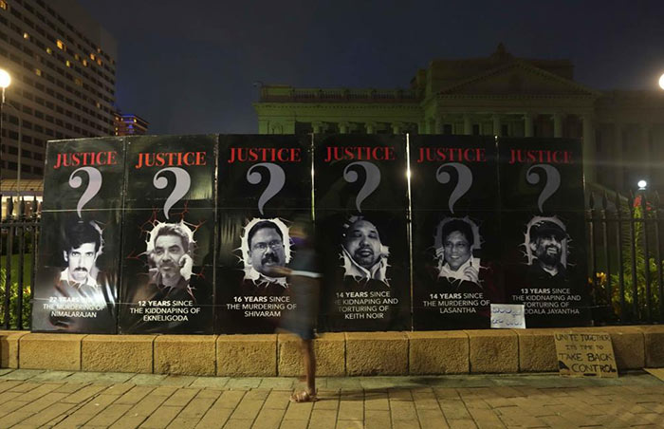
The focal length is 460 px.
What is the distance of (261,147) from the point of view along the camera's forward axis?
19.7ft

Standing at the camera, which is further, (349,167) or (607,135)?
(607,135)

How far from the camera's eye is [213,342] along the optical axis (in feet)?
18.0

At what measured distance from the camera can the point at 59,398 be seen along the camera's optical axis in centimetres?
483

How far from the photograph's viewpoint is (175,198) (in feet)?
19.6

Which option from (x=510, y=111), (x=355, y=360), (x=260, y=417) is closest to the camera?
(x=260, y=417)

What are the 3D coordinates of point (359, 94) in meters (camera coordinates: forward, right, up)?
(68.31, 4.19, 17.96)

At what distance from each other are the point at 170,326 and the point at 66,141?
2980mm

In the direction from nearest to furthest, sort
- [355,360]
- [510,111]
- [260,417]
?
[260,417]
[355,360]
[510,111]

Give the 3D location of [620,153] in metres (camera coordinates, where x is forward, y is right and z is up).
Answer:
(65.62, 41.53, 8.80)

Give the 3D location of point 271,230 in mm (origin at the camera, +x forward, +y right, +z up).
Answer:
(5887, -777, -202)

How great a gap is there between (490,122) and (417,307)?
6388 cm

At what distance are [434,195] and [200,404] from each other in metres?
3.75

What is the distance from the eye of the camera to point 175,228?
594cm

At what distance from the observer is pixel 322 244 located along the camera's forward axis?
19.4 feet

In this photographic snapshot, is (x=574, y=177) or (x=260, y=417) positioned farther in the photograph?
(x=574, y=177)

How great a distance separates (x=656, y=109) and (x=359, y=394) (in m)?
76.5

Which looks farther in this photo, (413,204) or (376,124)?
(376,124)

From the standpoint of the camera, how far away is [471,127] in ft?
203

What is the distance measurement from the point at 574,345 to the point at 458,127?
201 ft

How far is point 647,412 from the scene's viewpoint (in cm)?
448

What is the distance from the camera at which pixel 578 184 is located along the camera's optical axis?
620cm

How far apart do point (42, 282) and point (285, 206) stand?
3417 millimetres
